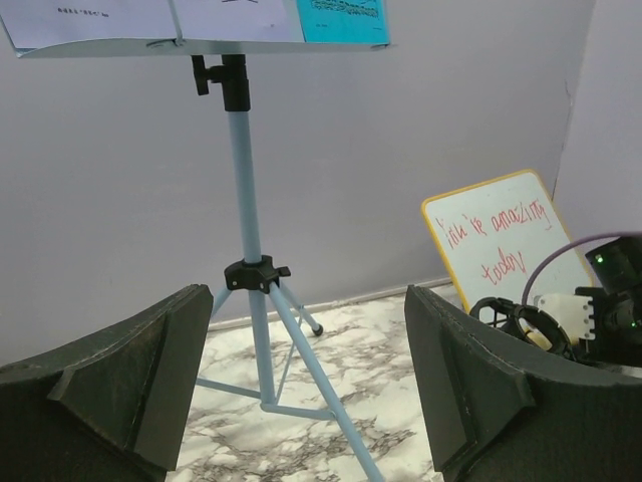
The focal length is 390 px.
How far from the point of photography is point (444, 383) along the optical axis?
0.104m

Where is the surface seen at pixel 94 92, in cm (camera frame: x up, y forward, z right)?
(22.4, 57.0, -33.6)

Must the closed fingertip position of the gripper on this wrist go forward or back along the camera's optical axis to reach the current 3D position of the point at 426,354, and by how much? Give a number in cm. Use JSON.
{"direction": "back", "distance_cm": 2.7}

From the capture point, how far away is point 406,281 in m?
0.884

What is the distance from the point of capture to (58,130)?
572 millimetres

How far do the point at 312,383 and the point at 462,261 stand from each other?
0.320m

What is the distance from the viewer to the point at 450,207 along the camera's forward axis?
0.696m

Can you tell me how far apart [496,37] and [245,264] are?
66.5 cm

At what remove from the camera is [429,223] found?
67.0 cm

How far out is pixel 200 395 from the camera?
592 mm

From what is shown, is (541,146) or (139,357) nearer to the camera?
(139,357)

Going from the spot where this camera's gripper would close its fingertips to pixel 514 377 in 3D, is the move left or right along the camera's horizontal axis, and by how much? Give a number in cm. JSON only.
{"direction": "right", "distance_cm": 3.9}

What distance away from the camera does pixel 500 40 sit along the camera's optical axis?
74.6cm

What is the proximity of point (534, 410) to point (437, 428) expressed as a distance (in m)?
0.057

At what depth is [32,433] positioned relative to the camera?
0.197 feet

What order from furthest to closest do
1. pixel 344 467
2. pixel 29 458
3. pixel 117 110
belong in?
pixel 117 110 → pixel 344 467 → pixel 29 458

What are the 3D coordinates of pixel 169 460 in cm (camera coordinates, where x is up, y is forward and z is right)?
(-6.1, 11.1, -4.4)

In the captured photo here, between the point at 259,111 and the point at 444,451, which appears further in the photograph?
the point at 259,111

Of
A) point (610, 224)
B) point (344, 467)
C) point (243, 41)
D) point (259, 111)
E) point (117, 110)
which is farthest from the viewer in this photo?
point (610, 224)

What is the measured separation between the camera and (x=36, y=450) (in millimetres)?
62

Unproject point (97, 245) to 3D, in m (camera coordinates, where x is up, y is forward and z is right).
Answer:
(0.001, 0.650, -0.377)

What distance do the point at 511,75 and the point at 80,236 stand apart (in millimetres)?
850

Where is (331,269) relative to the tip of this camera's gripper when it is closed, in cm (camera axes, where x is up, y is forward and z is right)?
(-3.0, 67.0, 2.2)

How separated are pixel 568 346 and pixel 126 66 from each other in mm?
651

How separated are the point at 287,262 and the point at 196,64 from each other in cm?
48.1

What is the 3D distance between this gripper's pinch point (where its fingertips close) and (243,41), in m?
0.185

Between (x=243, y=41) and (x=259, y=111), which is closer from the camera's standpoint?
(x=243, y=41)
